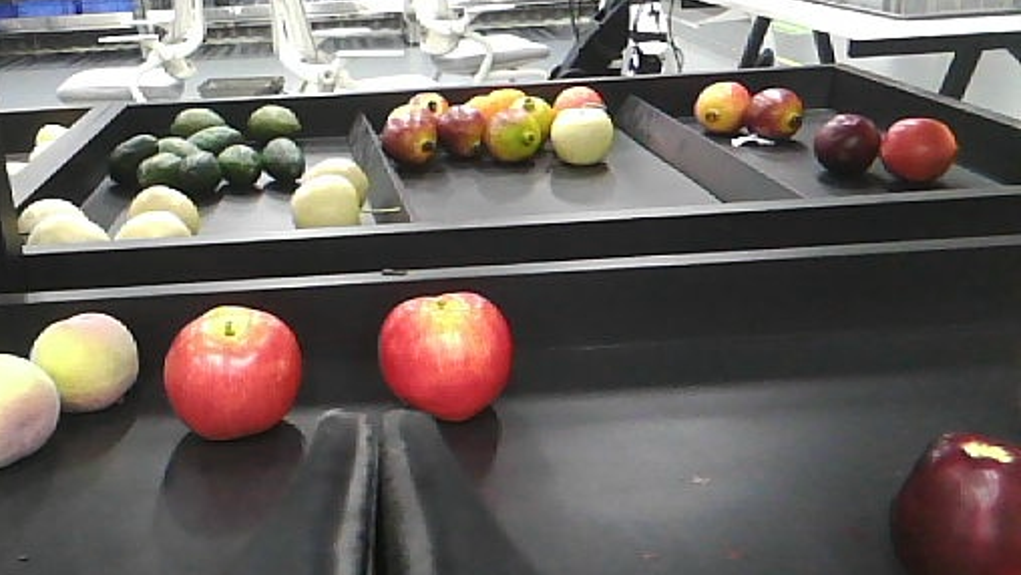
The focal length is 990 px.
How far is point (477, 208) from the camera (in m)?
1.200
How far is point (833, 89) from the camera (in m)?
1.561
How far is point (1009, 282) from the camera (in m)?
0.820
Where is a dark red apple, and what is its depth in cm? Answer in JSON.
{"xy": [849, 139], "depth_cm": 120.6}
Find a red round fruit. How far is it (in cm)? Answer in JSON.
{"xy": [232, 364], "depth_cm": 68.1}
